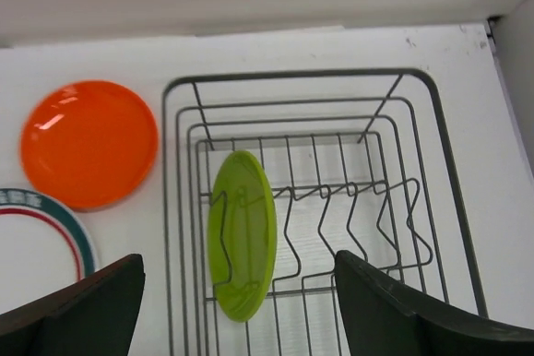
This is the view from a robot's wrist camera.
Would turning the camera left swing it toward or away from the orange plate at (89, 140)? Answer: toward
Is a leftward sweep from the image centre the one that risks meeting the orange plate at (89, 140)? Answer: yes
